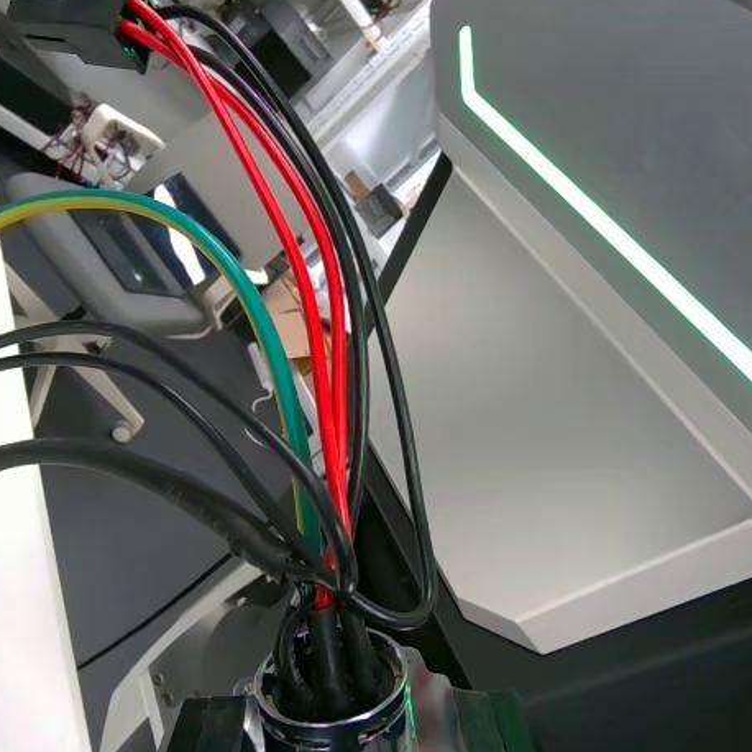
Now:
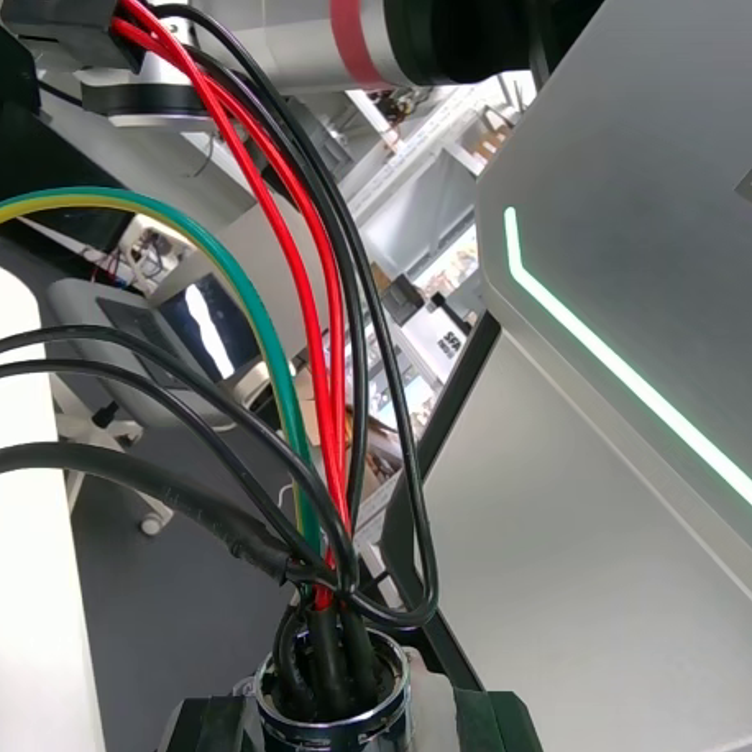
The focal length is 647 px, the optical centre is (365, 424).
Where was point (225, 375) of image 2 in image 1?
[196, 280]
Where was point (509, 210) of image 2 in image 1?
[464, 30]
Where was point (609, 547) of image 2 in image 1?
[548, 381]
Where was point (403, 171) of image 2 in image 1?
[385, 72]
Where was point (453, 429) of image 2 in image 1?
[401, 277]
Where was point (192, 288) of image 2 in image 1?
[162, 188]
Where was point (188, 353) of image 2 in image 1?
[156, 259]
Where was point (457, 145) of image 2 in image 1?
hidden
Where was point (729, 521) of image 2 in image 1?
[664, 336]
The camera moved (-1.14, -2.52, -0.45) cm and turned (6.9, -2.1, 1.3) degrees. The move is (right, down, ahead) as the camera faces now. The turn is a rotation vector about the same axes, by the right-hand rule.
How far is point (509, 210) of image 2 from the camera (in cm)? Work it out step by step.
Match in image 1: (464, 30)
Lens distortion: small
Corrected for the turn = (464, 30) rotated by (-6.9, 2.1, -1.3) degrees = (474, 126)
Disparity in y = 126 − 210 = -84 px
Pixels from centre = 126 − 424 = -298 px
Depth = (focal length × move down − pixels from centre × move ahead) ÷ disparity = (647 × (-2.52) − (-298) × (-0.45)) ÷ (-84) = (-1630.44 − 134.1) ÷ (-84) = -1764.54 ÷ (-84) = 21.0 cm
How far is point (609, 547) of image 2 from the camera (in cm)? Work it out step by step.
Match in image 1: (548, 381)
Lens distortion: small
Corrected for the turn = (548, 381) rotated by (-6.9, 2.1, -1.3) degrees = (574, 455)
Disparity in y = 455 − 547 = -92 px
Pixels from centre = 455 − 424 = 31 px
Depth = (focal length × move down − pixels from centre × move ahead) ÷ disparity = (647 × (-2.52) − 31 × (-0.45)) ÷ (-92) = (-1630.44 − (-13.95)) ÷ (-92) = -1616.49 ÷ (-92) = 17.6 cm
